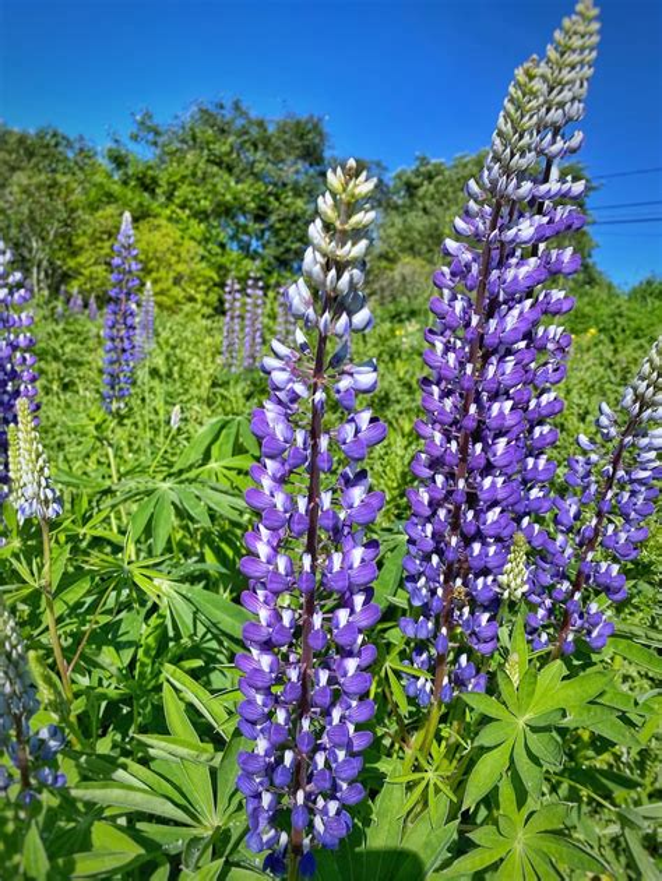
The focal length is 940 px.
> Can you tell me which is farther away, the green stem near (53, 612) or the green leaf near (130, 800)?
green stem
